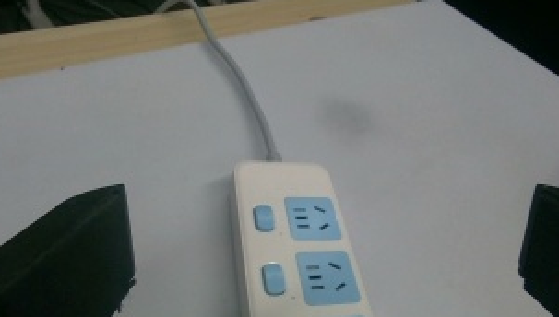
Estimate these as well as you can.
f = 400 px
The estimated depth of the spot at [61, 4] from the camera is 157.5cm.
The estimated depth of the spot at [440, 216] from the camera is 32.7cm.
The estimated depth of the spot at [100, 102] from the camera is 32.8cm.
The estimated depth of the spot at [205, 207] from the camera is 28.1cm.
